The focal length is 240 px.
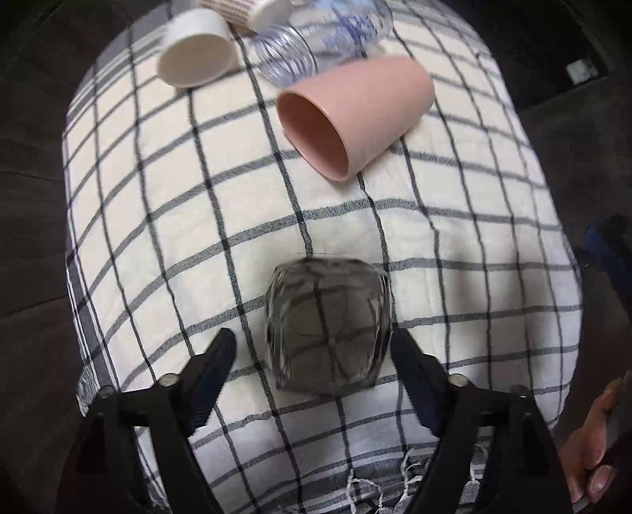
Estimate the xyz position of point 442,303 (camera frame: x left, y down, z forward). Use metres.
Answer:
(-0.117, 0.032, 0.198)

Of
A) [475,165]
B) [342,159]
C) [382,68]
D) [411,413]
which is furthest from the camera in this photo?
[411,413]

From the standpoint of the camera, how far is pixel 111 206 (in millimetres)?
167

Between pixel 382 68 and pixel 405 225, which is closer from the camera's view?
pixel 382 68

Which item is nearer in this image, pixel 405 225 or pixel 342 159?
pixel 342 159

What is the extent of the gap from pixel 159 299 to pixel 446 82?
36.3 cm

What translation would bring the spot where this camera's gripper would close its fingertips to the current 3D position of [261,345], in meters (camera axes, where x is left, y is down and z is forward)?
(0.043, 0.029, 0.060)

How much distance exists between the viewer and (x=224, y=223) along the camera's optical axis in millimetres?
180

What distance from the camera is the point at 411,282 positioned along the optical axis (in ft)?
0.636

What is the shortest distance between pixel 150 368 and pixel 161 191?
0.550 ft

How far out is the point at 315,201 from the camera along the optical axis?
0.599 ft

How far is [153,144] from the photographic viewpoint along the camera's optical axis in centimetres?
16.5

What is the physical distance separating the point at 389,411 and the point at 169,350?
0.732 feet

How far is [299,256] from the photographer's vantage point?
18.6 centimetres

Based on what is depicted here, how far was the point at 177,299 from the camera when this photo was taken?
0.182m

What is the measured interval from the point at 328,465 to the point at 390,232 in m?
0.258

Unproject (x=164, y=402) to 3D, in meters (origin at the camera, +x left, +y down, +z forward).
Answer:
(0.047, 0.042, 0.057)

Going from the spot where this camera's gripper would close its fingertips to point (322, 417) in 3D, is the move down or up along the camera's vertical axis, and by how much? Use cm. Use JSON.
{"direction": "down", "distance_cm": 10.9}

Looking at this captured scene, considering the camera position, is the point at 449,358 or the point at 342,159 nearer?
the point at 342,159

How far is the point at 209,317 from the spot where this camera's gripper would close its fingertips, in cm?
10.3

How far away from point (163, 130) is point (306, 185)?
0.486 ft

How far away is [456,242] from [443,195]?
0.044 meters

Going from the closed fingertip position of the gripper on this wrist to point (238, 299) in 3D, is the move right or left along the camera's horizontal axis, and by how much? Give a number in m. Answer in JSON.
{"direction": "left", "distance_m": 0.060}

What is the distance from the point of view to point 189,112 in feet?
0.542

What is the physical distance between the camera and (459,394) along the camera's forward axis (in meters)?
0.061

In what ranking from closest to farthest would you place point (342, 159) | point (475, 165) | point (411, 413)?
point (342, 159) → point (475, 165) → point (411, 413)

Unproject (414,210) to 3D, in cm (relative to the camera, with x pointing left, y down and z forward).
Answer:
(-8.5, -4.9, 18.8)
